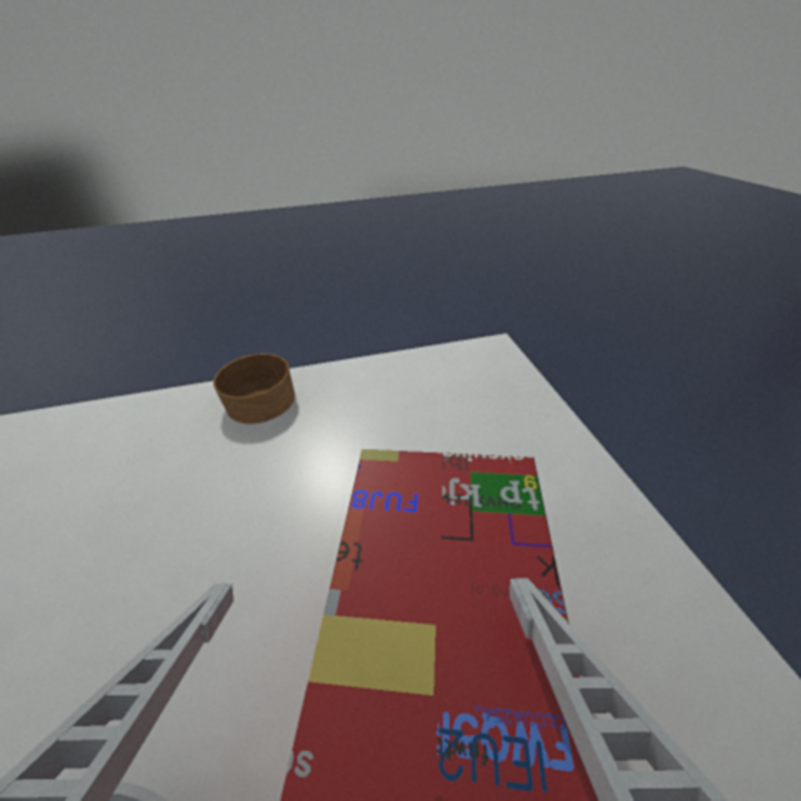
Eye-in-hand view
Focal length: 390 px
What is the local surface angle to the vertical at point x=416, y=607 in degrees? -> 90
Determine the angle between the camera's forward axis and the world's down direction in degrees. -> 49
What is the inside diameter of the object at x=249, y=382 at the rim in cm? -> 6.7
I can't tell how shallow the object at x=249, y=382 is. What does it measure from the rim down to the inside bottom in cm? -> 3.0
